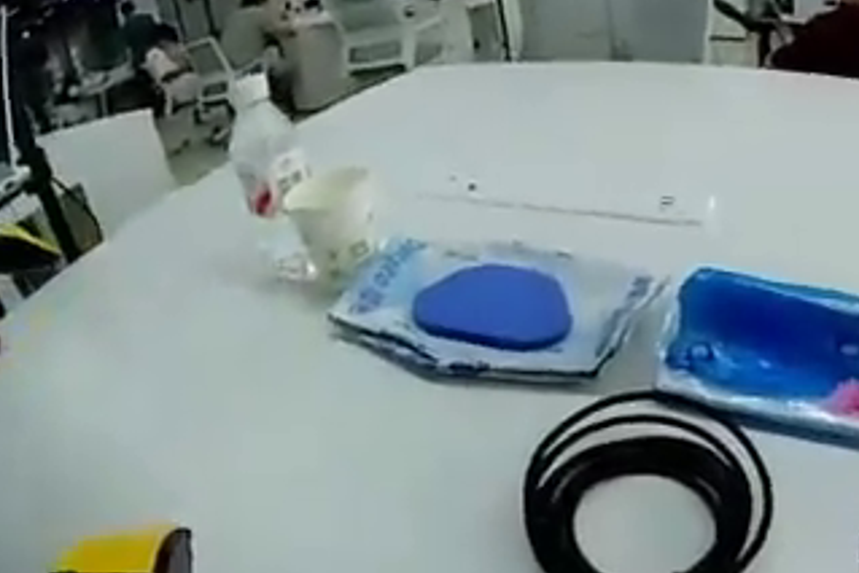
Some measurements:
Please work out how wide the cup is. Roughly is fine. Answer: 63 mm
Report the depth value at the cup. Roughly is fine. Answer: 407 mm
